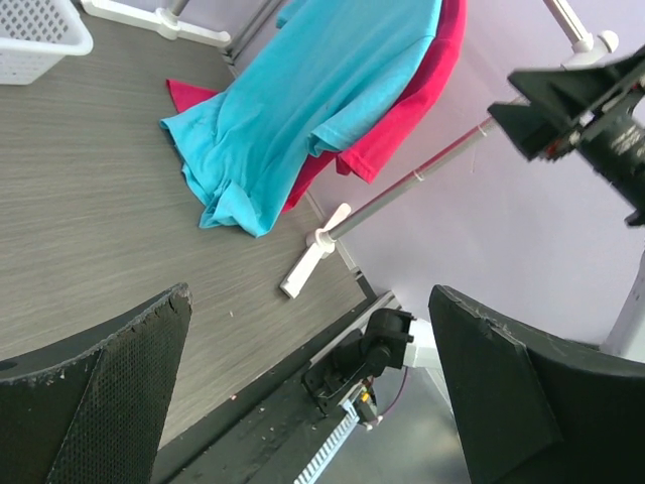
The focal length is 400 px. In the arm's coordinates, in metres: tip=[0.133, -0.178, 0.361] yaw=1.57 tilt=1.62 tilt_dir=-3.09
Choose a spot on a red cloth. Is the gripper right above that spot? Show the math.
Red cloth: at (364, 160)
Where the gripper would land: (31, 475)
Error right in the image: about 0.170 m
Error up in the image: about 0.353 m
Image right, in the arm's axes = (cos(yaw), sin(yaw)) = (cos(1.57), sin(1.57)) = (0.001, 1.000)
Image up, in the arm's axes = (-sin(yaw), cos(yaw)) = (-1.000, 0.001)
Move = error right * image right + error up * image up = 0.170 * (0.001, 1.000) + 0.353 * (-1.000, 0.001) = (-0.353, 0.170) m
Target = tip + move = (0.133, -0.178) + (-0.353, 0.170) = (-0.220, -0.008) m
Distance to move = sqrt((-0.353)^2 + 0.170^2) = 0.392 m
Lined up (within 0.02 m)? 0.392 >= 0.02, so no
